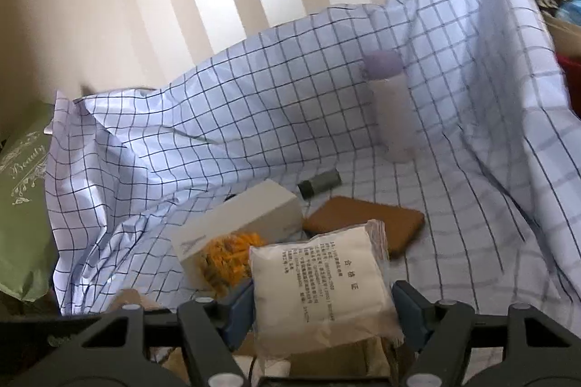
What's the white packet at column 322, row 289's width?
About 5.0cm
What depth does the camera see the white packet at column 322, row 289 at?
About 12.5cm
